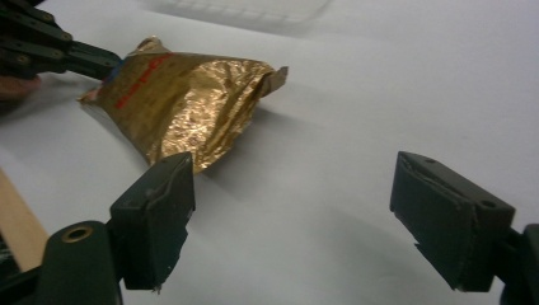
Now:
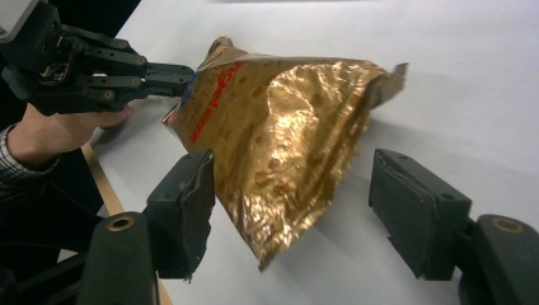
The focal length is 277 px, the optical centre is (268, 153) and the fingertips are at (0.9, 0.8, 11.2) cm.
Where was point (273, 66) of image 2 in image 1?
[199, 58]
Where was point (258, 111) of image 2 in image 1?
[182, 86]
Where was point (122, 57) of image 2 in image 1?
[45, 29]
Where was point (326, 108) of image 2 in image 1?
[233, 89]
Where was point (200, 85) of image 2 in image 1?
[129, 66]
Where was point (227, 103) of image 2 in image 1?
[155, 80]
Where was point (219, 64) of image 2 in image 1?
[150, 53]
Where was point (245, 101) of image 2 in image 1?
[172, 79]
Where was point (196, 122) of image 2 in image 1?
[122, 94]
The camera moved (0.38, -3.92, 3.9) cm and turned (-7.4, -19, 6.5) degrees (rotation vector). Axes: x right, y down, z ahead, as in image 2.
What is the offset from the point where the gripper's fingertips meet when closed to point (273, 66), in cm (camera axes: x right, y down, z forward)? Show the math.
Match in image 1: (199, 58)
Lens distortion: small
With the camera's turn undone = (199, 58) rotated by (7.4, 19, -6.5) degrees = (279, 23)
Disparity in y = 23 - 66 = -43 px
Pixels from centre = 23 - 153 = -130 px
Depth = (focal length * move down - pixels from centre * move ahead) / disparity = (277 * (-3.92) - (-130) * 3.9) / (-43) = (-1085.84 - (-507)) / (-43) = -578.84 / (-43) = 13.5 cm
Right of the camera = (x - centre x) * depth / focal length = (273 - 268) * 13.5 / 277 = 0.2 cm
Down from the camera = (y - centre y) * depth / focal length = (66 - 153) * 13.5 / 277 = -4.2 cm
From the fingertips = (right, down, depth) - fingertips = (0.2, -4.2, 13.5) - (0.9, 0.8, 11.2) = (-0.7, -5.0, 2.3) cm
Between the fingers? no
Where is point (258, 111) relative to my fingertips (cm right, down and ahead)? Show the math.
Match in image 1: (182, 86)
Lens distortion: small
With the camera's turn undone = (182, 86) rotated by (7.4, 19, -6.5) degrees = (266, 56)
Disparity in y = 56 - 111 = -55 px
Pixels from centre = 56 - 153 = -97 px
Depth = (focal length * move down - pixels from centre * move ahead) / disparity = (277 * (-3.92) - (-97) * 3.9) / (-55) = (-1085.84 - (-378.3)) / (-55) = -707.54 / (-55) = 12.9 cm
Right of the camera = (x - centre x) * depth / focal length = (258 - 268) * 12.9 / 277 = -0.5 cm
Down from the camera = (y - centre y) * depth / focal length = (111 - 153) * 12.9 / 277 = -2.0 cm
From the fingertips = (right, down, depth) - fingertips = (-0.5, -2.0, 12.9) - (0.9, 0.8, 11.2) = (-1.4, -2.8, 1.7) cm
Between the fingers? no
